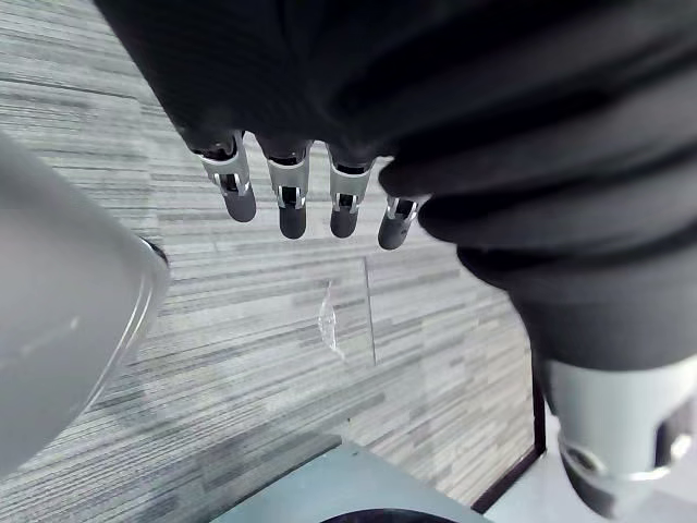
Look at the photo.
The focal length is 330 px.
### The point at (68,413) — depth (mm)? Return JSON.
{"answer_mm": 191}

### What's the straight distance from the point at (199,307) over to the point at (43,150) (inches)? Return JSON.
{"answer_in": 12.5}

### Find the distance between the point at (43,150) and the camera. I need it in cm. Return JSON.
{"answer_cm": 46.2}

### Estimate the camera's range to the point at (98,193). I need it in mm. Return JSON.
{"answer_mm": 506}

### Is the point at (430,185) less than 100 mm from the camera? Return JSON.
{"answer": true}

